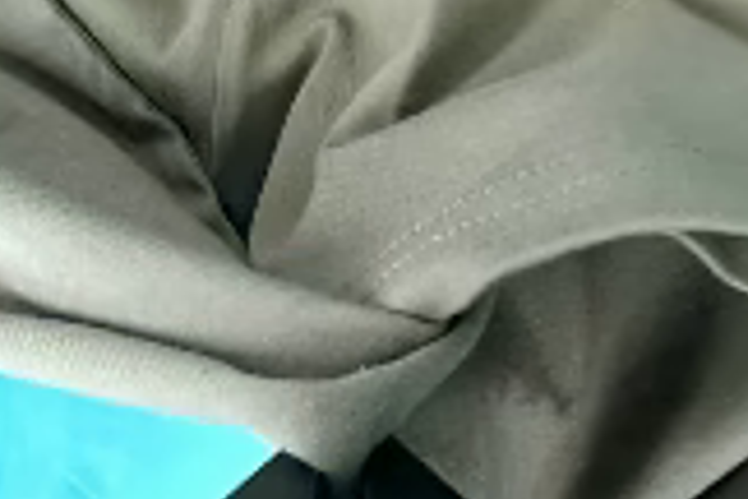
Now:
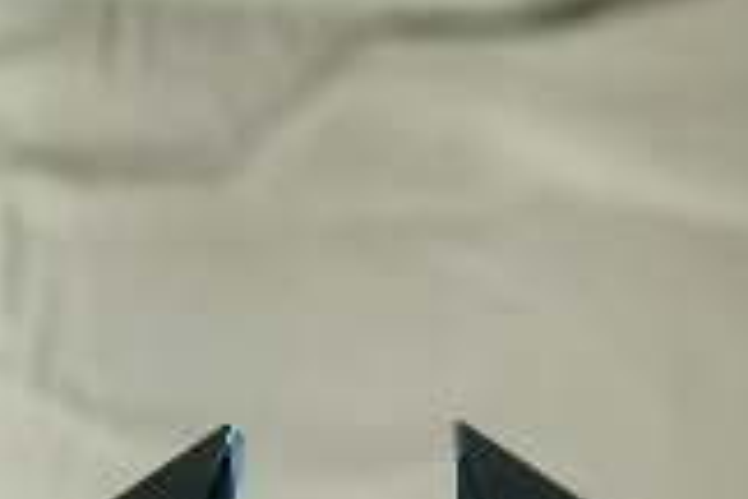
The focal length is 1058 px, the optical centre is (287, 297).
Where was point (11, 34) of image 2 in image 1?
out of view
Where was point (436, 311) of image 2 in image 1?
out of view
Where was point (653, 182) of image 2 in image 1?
out of view
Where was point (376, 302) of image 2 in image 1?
out of view
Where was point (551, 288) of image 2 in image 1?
out of view
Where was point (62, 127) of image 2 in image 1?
out of view
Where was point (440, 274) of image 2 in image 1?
out of view
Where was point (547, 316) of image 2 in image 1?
out of view
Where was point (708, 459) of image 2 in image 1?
out of view
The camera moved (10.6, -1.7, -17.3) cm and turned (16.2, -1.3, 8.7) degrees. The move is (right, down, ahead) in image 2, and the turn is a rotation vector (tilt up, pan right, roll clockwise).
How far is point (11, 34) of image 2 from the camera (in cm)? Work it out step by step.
Same point in image 1: out of view, so can't triangulate
Depth by eye ~ 43.8 cm
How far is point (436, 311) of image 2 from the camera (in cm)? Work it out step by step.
Same point in image 1: out of view, so can't triangulate
Depth by eye ~ 36.9 cm
